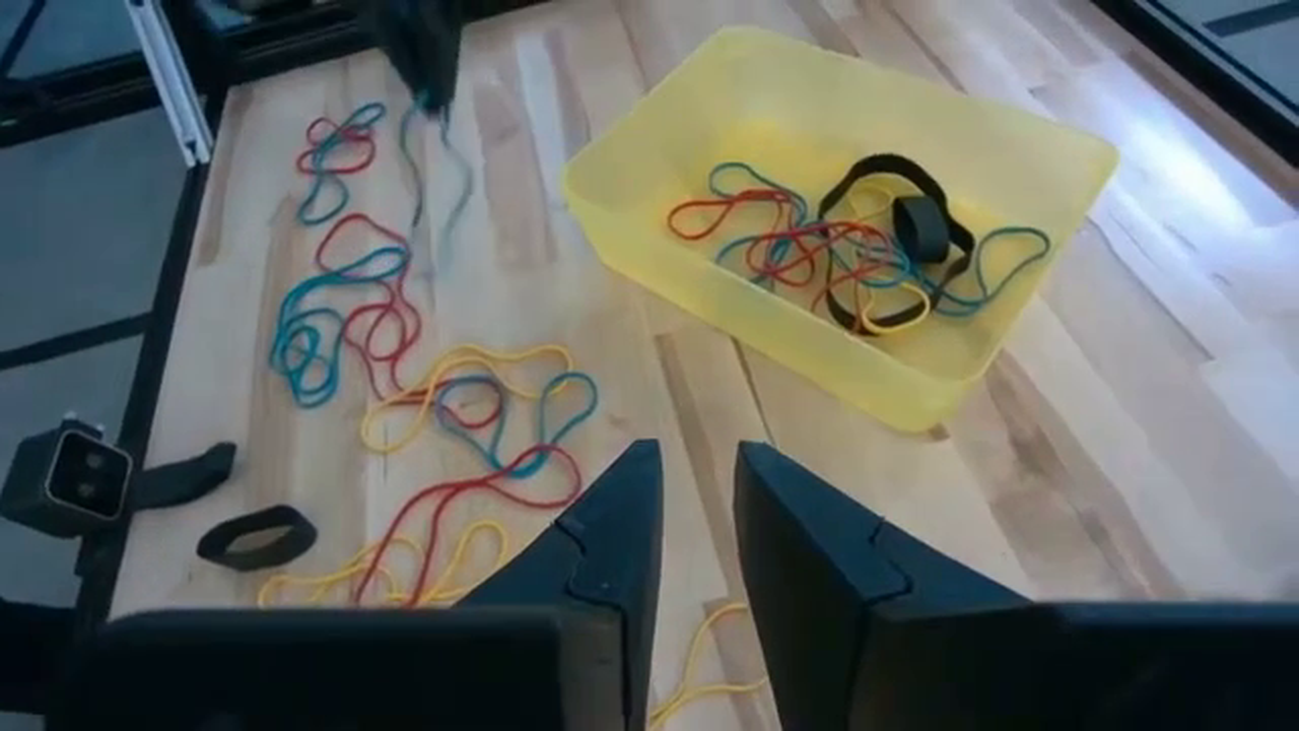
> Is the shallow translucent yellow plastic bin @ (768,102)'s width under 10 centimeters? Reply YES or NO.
NO
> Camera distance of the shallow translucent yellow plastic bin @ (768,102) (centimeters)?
48.0 centimeters
